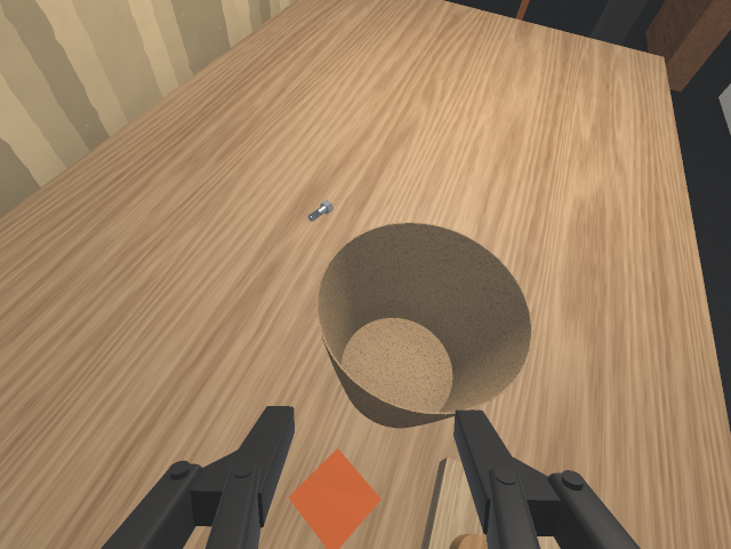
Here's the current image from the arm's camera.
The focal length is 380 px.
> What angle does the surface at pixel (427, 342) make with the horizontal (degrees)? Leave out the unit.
0
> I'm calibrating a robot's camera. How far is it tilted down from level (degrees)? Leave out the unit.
55
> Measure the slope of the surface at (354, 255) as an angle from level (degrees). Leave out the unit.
82
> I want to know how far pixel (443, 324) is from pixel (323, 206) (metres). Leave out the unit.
0.224
